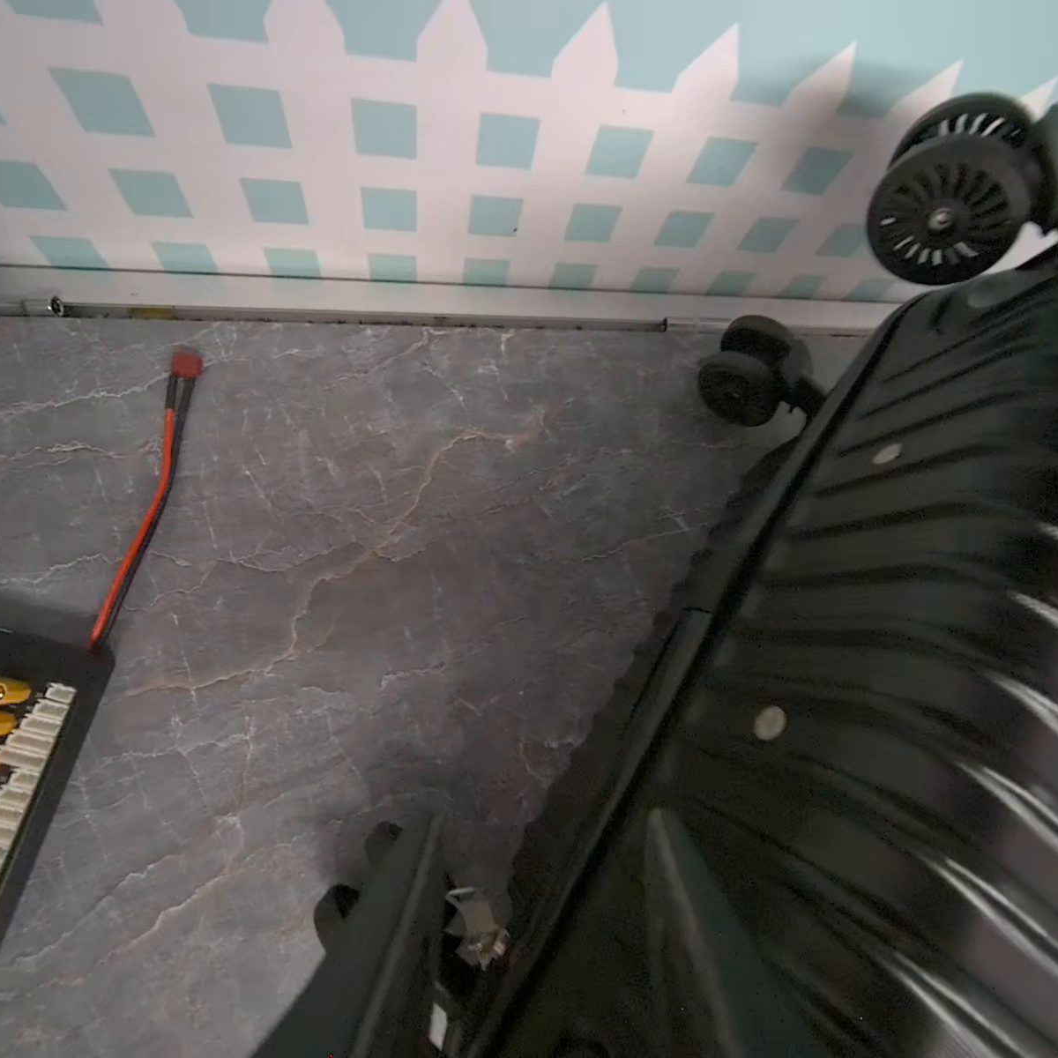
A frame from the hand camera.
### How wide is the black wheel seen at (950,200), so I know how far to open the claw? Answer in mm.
Around 51 millimeters across.

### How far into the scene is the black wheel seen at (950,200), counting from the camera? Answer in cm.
Maybe 21.6 centimeters.

